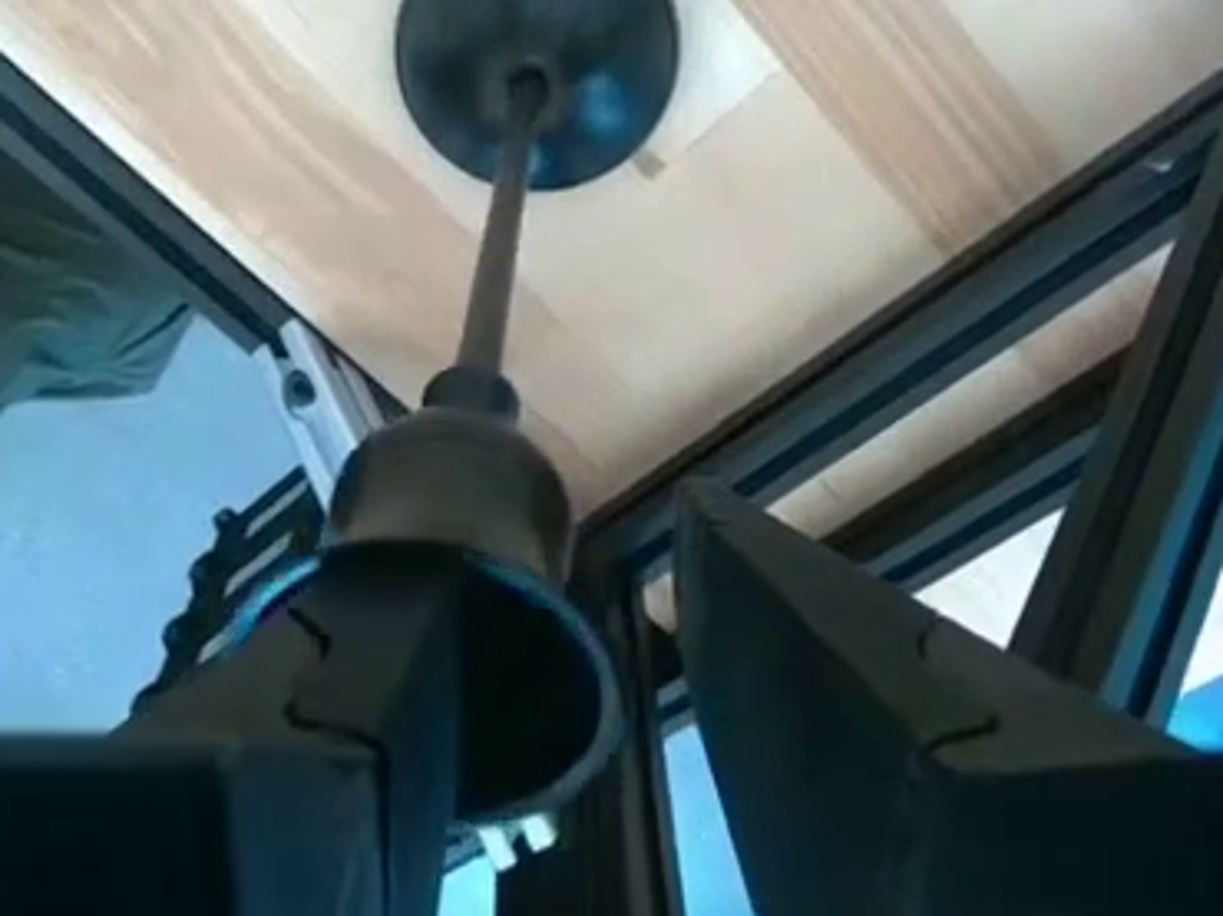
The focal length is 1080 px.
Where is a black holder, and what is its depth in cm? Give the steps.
Position in the image: (533, 41)
Edges: (394, 47), (679, 47)
Span in pixels = 679 − 394 = 285 px
Actual span ≈ 6.6 cm
Depth = focal length × actual span / span in pixels = 1080 × 6.6 / 285 = 25.0 cm
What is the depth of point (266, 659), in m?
0.067
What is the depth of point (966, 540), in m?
0.296
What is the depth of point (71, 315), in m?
0.710
